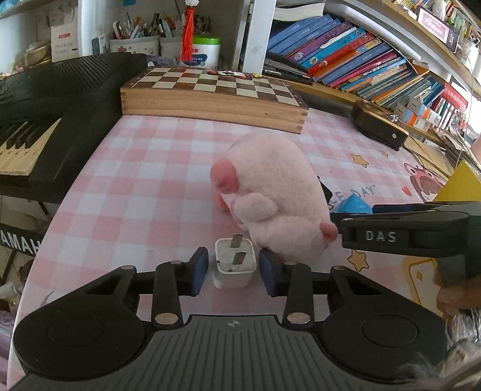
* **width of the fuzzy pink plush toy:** 2.5 inches
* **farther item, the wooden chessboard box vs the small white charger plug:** the wooden chessboard box
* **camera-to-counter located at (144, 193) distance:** 8.0 inches
